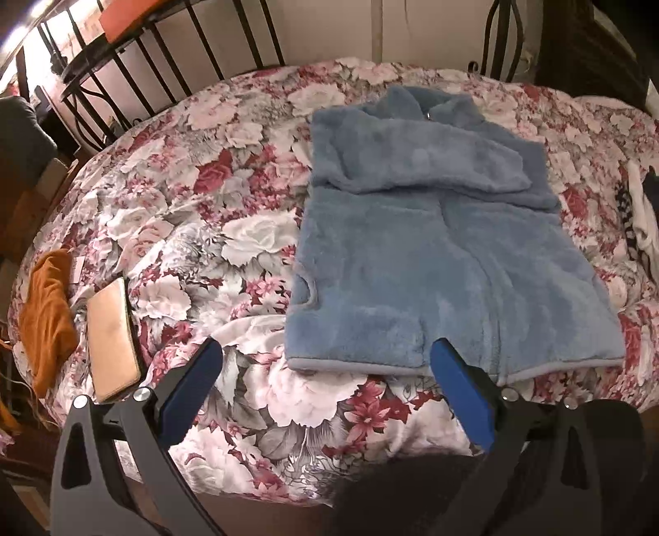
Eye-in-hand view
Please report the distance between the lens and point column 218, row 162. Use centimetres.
35.0
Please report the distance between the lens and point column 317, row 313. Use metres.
0.183
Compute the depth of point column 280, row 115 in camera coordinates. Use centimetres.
38.7
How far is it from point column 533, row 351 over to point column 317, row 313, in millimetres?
164
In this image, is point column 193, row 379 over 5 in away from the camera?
No.
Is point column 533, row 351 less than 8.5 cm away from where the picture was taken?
No.
